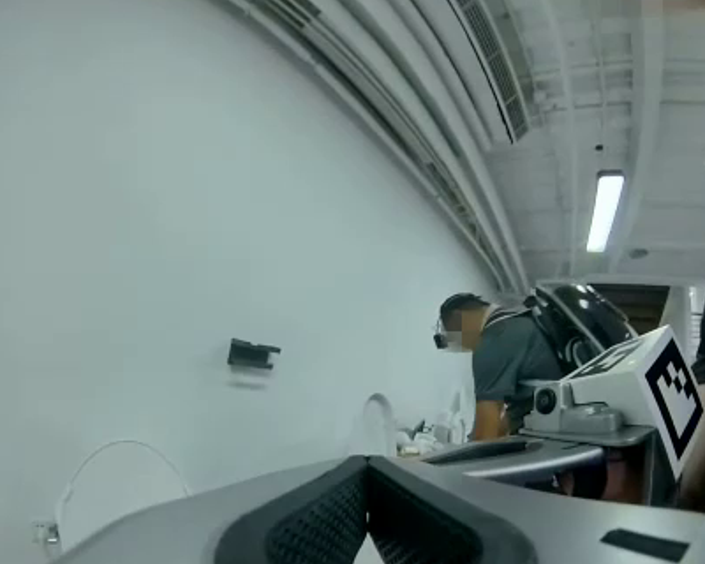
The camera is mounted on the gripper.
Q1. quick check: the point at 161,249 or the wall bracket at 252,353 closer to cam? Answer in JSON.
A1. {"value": "point at 161,249"}

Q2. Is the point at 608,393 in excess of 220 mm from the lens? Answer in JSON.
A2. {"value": false}

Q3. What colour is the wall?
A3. The wall is white.

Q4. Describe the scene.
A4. A person in a cap and dark short-sleeved shirt leans forward beside a plain wall, wearing a bulky black item on their back. Gripper fingers with a dark textured surface are in the foreground, and a white object with a black-and-white square marker is on the right. Pipes run along the top of the wall, and a bright light hangs from the ceiling.

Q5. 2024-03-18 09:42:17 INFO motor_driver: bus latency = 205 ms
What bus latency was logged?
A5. 205 ms

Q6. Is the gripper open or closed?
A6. The gripper looks closed or nearly closed, with its fingertips together.

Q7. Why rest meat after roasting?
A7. Resting lets the juices settle, so less runs out when the meat is sliced.

